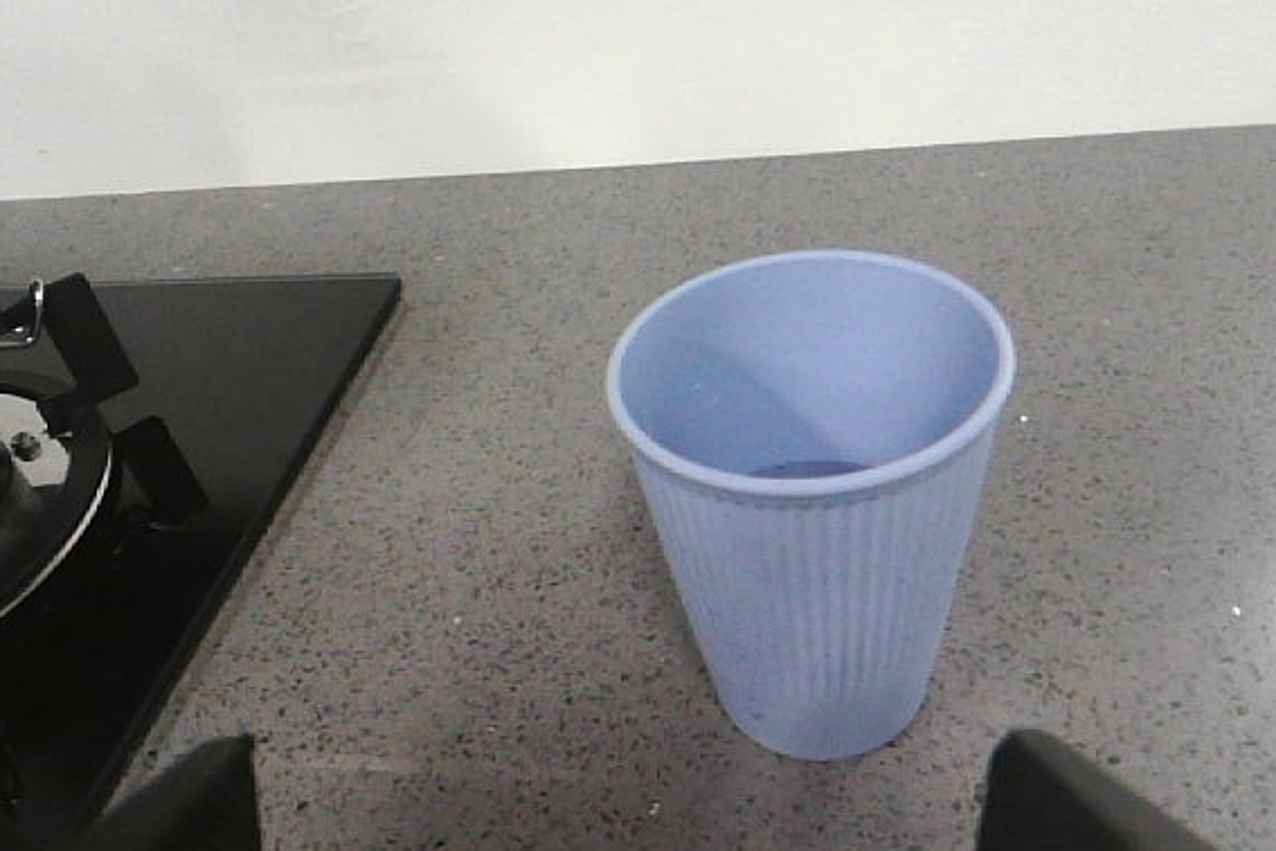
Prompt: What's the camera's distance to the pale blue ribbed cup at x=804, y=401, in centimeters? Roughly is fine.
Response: It's about 27 centimeters away.

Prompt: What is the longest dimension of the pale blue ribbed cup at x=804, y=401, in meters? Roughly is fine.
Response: Around 0.11 meters long.

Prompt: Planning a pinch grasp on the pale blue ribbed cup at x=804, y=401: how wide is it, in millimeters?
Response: 73 millimeters or so.

